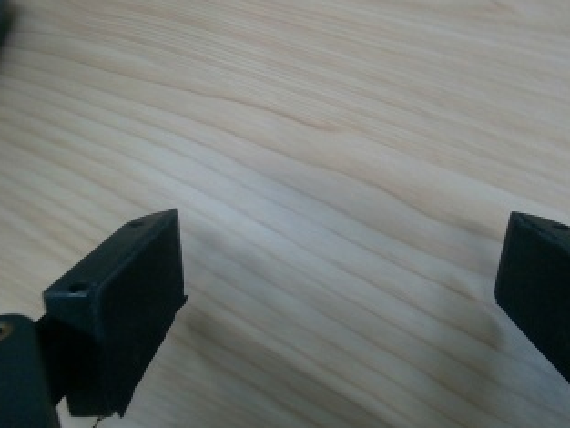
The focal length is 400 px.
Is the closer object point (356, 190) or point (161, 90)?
point (356, 190)

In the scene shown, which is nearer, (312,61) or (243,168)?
(243,168)

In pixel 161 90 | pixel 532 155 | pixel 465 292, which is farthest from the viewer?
pixel 161 90

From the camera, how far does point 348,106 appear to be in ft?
0.466

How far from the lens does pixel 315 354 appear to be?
0.330 feet

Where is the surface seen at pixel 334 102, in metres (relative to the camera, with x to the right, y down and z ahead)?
(0.018, -0.040, 0.143)

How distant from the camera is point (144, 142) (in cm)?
13.9

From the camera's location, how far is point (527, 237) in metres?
0.079

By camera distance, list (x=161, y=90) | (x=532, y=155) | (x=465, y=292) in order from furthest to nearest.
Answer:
(x=161, y=90) → (x=532, y=155) → (x=465, y=292)

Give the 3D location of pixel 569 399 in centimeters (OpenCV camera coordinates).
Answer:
(6.8, 4.4, 9.1)

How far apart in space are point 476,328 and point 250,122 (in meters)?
0.096

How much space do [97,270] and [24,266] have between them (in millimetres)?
67

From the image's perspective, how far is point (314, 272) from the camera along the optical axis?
0.366 feet

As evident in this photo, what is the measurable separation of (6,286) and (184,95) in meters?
0.085

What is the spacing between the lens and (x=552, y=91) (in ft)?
0.460

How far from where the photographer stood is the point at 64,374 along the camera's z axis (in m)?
0.066

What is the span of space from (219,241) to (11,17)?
0.505 feet

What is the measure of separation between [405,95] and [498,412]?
0.343 ft

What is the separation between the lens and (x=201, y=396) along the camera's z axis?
9.8 centimetres

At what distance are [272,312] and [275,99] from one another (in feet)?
0.260

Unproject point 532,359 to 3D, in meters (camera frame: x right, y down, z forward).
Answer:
(0.062, 0.037, 0.096)

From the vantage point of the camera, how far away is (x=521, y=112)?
0.447 feet
